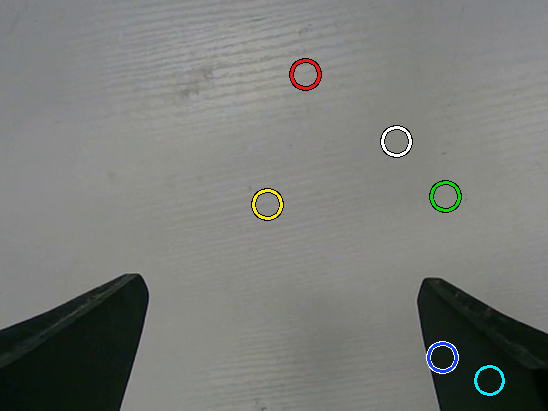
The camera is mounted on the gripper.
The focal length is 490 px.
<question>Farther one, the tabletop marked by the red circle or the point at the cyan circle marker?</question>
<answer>the tabletop marked by the red circle</answer>
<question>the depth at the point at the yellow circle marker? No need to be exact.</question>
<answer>26 centimetres</answer>
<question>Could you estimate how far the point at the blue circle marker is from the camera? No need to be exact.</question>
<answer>12 centimetres</answer>
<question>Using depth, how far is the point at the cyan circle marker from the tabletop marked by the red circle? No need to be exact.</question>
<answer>19 centimetres</answer>
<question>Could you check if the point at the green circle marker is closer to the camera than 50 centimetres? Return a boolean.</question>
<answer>true</answer>
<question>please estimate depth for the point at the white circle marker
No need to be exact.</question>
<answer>25 centimetres</answer>
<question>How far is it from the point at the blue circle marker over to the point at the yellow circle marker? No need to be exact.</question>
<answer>15 centimetres</answer>
